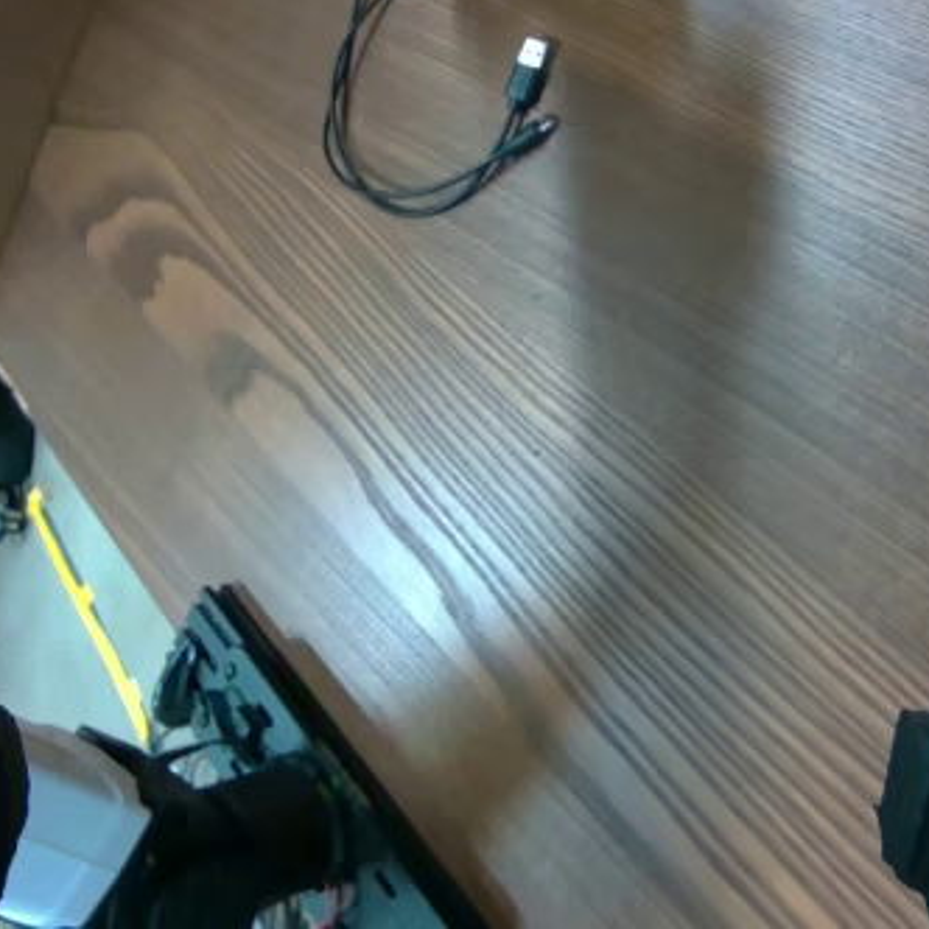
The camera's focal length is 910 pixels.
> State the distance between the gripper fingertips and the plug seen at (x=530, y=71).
The gap from the gripper tips to the plug seen at (x=530, y=71) is around 15.8in.
